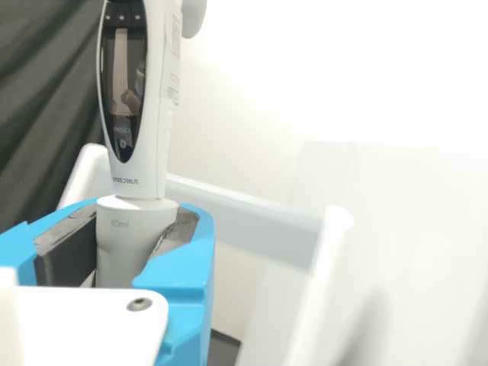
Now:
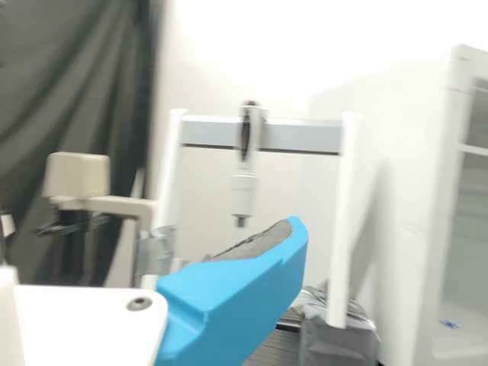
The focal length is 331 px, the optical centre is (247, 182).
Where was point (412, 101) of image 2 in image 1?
[444, 220]
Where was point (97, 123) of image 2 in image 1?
[71, 106]
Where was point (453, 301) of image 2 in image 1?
out of view
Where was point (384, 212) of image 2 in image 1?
out of view
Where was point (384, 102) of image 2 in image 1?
[398, 197]
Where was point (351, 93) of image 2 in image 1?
[356, 159]
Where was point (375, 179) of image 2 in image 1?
[362, 309]
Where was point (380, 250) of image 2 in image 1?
out of view
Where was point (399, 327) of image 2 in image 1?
out of view
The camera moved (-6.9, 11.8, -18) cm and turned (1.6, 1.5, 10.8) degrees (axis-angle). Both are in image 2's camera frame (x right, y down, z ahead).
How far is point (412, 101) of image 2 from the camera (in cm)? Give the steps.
Match in image 1: (444, 220)
Lens distortion: small
Without the rotation = (444, 220) rotated by (-1.6, -1.5, -10.8) degrees = (437, 192)
Shift in y = 192 - 101 = 91 px
Pixels from centre = 192 - 182 = 10 px
Depth = (focal length * move down - pixels from centre * move ahead) / shift = (331 * 11.8 - 10 * (-18)) / 91 = (3905.8 - (-180)) / 91 = 4085.8 / 91 = 44.9 cm
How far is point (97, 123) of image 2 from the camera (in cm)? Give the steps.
Match in image 1: (71, 106)
Lens distortion: small
Without the rotation = (71, 106) rotated by (-1.6, -1.5, -10.8) degrees = (50, 150)
Shift in x = 50 - 97 = -47 px
Pixels from centre = 50 - 247 = -197 px
Depth = (focal length * move right - pixels from centre * move ahead) / shift = (331 * (-6.9) - (-197) * (-18)) / (-47) = (-2283.9 - 3546) / (-47) = -5829.9 / (-47) = 124.0 cm
